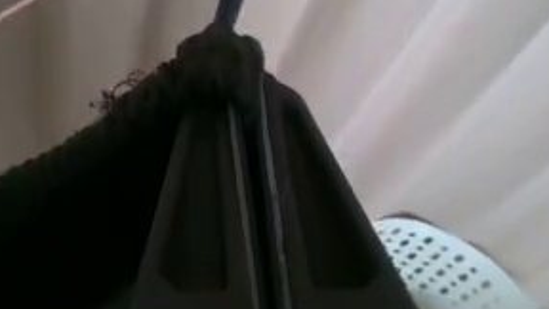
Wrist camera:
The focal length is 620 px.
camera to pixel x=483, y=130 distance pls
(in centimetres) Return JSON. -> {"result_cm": 98.9}
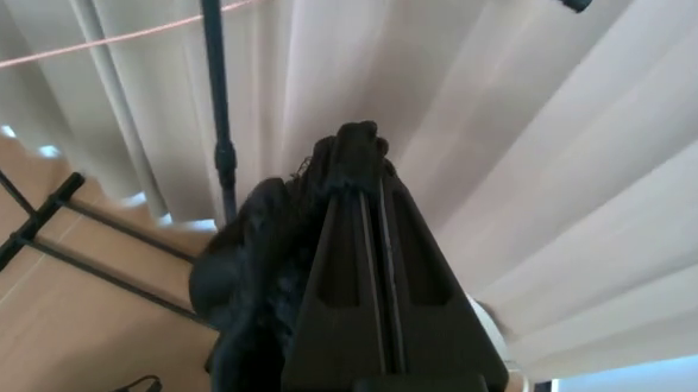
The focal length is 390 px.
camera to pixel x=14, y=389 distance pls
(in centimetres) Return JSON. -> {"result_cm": 102.6}
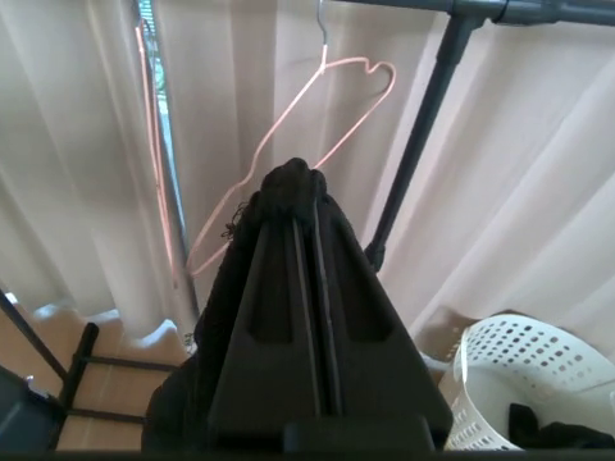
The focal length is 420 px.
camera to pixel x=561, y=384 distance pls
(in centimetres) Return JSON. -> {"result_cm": 125.7}
